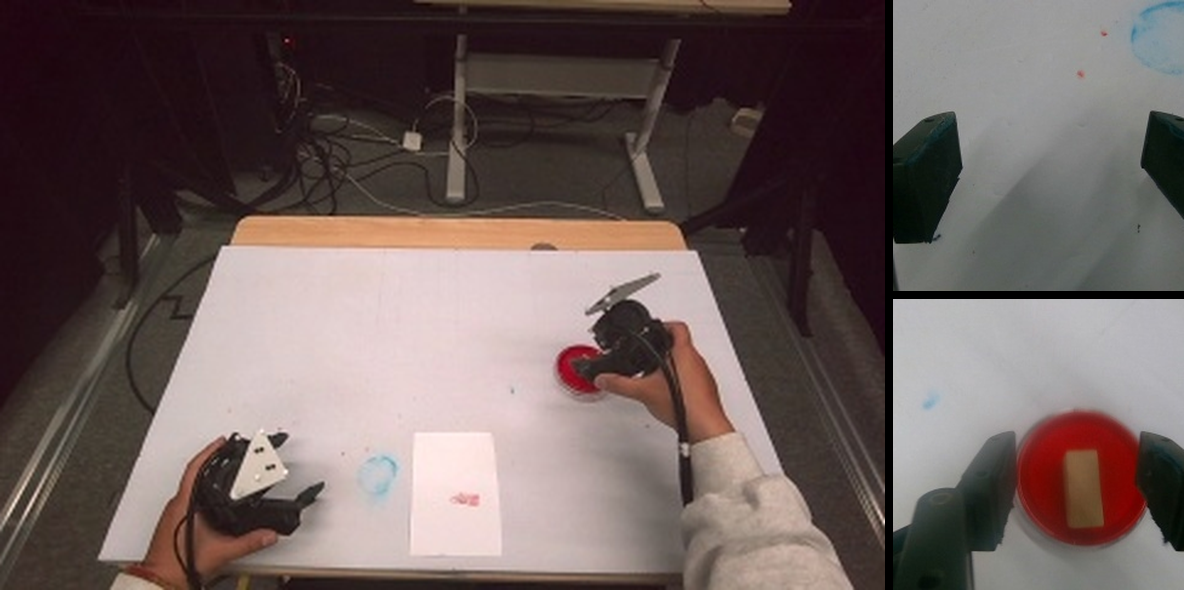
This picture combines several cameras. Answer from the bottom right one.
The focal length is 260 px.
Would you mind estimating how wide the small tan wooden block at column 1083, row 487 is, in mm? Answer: 17 millimeters.
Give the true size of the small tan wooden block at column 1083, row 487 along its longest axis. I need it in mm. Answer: 35 millimeters.
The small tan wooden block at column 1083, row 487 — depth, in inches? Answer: 4.8 inches.
